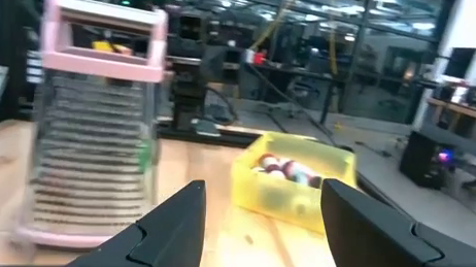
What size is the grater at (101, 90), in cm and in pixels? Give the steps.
True span ~ 25.1 cm
Endpoints: (83, 247), (112, 6)
Span in pixels = sqrt((112 - 83)**2 + (247 - 6)**2) = 243 px
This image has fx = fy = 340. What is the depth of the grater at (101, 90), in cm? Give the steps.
Distance from the camera = focal length * true span / span in pixels = 340 * 25.1 / 243 = 35.1 cm
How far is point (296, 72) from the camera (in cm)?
488.5
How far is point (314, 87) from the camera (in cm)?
513.1
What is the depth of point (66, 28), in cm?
33.5
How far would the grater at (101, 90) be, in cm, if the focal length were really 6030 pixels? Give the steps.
Distance from the camera = focal length * true span / span in pixels = 6030 * 25.1 / 243 = 622.9 cm
